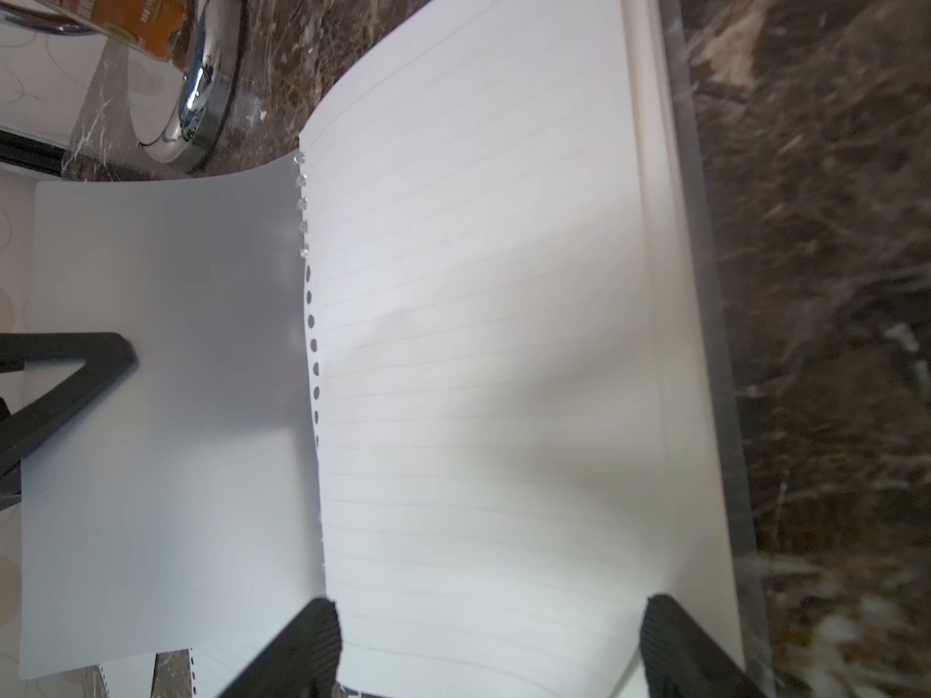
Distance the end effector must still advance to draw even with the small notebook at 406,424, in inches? 2.5 inches
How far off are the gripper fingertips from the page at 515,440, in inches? 1.8 inches
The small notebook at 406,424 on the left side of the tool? yes
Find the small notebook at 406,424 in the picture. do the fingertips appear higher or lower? lower
